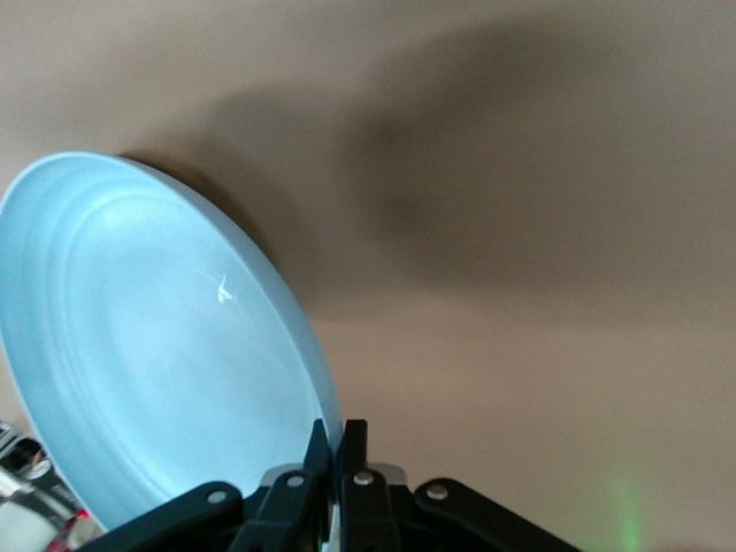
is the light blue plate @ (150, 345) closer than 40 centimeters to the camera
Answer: yes
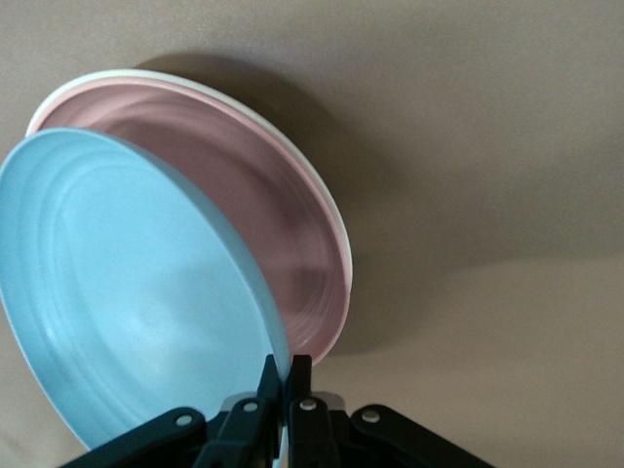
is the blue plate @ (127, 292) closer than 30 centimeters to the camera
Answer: yes
